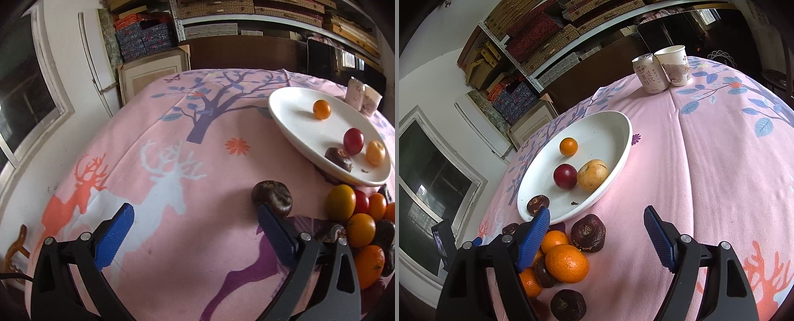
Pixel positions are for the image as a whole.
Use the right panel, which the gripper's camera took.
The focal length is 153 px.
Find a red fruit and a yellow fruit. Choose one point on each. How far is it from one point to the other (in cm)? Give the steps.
Red fruit: pixel (565, 176), depth ≈ 22.7 cm
Yellow fruit: pixel (592, 174), depth ≈ 18.4 cm
Gap in the image plane ≈ 4.3 cm
Depth gap = 22.7 - 18.4 = 4.3 cm
Total distance = √(gap in the image plane² + depth gap²) = √(4.3² + 4.3²) = 6.1 cm
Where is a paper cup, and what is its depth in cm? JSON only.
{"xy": [674, 65], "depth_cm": 22.3}
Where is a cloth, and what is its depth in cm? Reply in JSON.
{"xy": [708, 172], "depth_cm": 13.0}
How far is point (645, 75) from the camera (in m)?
0.27
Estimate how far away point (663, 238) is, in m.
0.07
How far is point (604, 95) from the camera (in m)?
0.47
